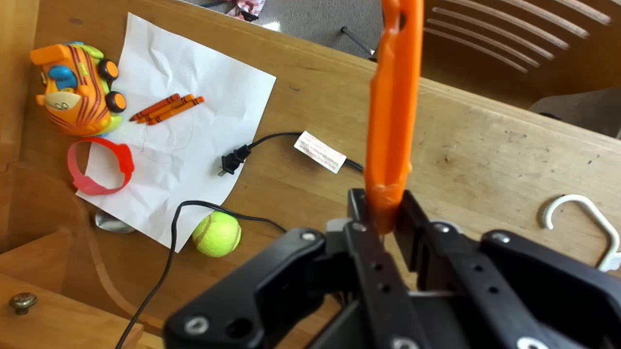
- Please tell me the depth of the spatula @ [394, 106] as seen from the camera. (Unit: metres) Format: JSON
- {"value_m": 0.134}
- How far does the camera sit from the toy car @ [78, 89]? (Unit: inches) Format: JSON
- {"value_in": 17.4}
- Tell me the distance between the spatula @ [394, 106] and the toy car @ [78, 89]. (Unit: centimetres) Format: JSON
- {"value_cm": 45.2}
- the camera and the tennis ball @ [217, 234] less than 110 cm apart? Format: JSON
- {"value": true}
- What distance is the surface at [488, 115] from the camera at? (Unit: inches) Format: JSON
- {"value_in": 17.7}
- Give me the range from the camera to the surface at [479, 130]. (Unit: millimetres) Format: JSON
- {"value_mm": 454}
